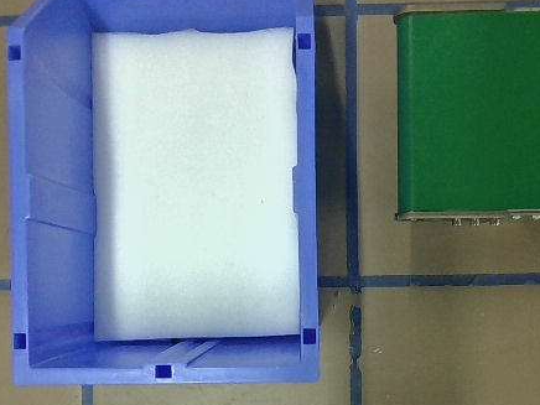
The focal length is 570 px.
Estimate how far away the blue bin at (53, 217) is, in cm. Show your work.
Real span: about 20.0 cm
Edges: (12, 187), (314, 183)
Apparent span = sqrt((314 - 12)^2 + (187 - 183)^2) = 302 px
Depth = focal length * real span / apparent span = 570 * 20.0 / 302 = 37.7 cm
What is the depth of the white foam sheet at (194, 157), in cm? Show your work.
Real span: about 25.2 cm
Edges: (192, 31), (197, 336)
Apparent span = sqrt((197 - 192)^2 + (336 - 31)^2) = 305 px
Depth = focal length * real span / apparent span = 570 * 25.2 / 305 = 47.1 cm
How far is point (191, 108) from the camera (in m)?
0.47
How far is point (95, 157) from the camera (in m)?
0.48
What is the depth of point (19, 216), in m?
0.38
